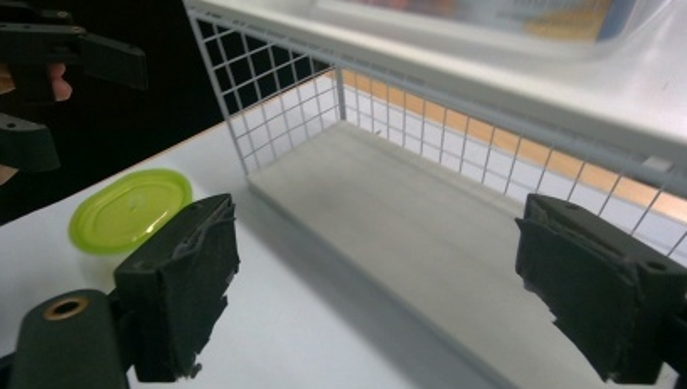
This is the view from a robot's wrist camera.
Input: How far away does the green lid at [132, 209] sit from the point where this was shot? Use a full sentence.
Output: The green lid at [132, 209] lies at roughly 32.9 centimetres from the camera.
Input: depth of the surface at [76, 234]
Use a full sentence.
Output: The surface at [76, 234] has a depth from the camera of 30.7 centimetres.
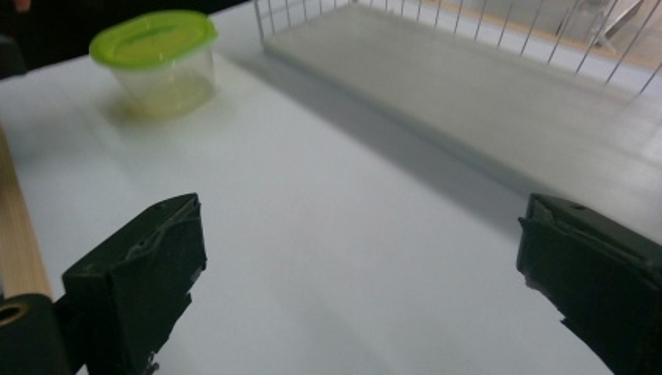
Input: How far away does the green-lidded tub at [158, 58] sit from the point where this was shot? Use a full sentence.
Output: The green-lidded tub at [158, 58] lies at roughly 27.2 centimetres from the camera.
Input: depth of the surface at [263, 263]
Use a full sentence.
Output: The surface at [263, 263] has a depth from the camera of 21.2 centimetres.
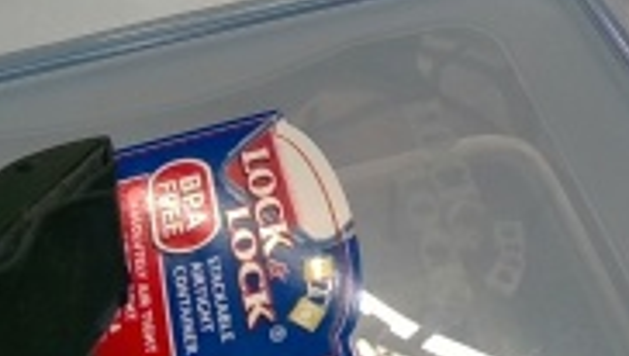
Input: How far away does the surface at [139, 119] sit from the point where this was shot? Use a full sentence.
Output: The surface at [139, 119] lies at roughly 24.1 centimetres from the camera.
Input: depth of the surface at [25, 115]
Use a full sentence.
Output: The surface at [25, 115] has a depth from the camera of 24.7 centimetres.
